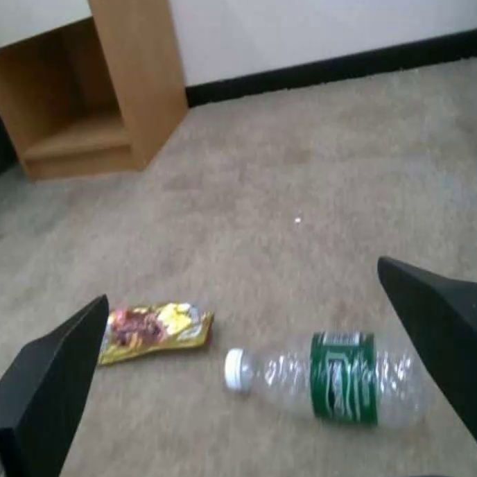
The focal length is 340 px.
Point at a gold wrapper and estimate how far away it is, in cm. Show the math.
Pixel: (143, 330)
Edges: (149, 306), (158, 350)
Apparent size = √((158 - 149)² + (350 - 306)²) = 45 px
Physical size ≈ 5.7 cm
Depth = focal length × physical size / apparent size = 340 × 5.7 / 45 = 43.1 cm
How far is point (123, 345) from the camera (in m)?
0.436
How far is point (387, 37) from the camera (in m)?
0.823
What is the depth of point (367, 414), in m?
0.280
